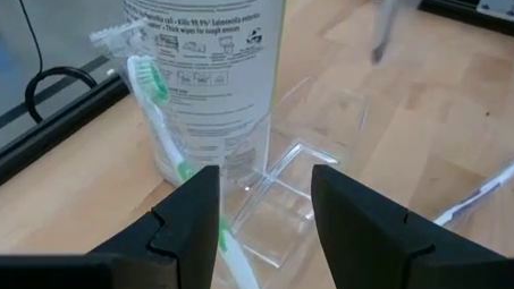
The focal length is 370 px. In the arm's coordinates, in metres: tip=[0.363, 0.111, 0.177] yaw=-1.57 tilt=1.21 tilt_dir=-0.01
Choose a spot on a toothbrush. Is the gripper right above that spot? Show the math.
Toothbrush: at (150, 87)
Where the gripper would land: below the picture
Gap right in the picture ~ -0.052 m
Gap up in the picture ~ 0.085 m
Picture right, in the arm's axes = (cos(yaw), sin(yaw)) = (cos(-1.57), sin(-1.57)) = (0.001, -1.000)
Picture up, in the arm's axes = (-sin(yaw), cos(yaw)) = (1.000, 0.001)
Move = gap right * picture right + gap up * picture up = -0.052 * (0.001, -1.000) + 0.085 * (1.000, 0.001) = (0.085, 0.052) m
New position = tip + move = (0.363, 0.111) + (0.085, 0.052) = (0.448, 0.163) m
Length of the move = sqrt(0.085**2 + 0.052**2) = 0.100 m
Lined up (within 0.02 m)? 0.100 >= 0.02, so no
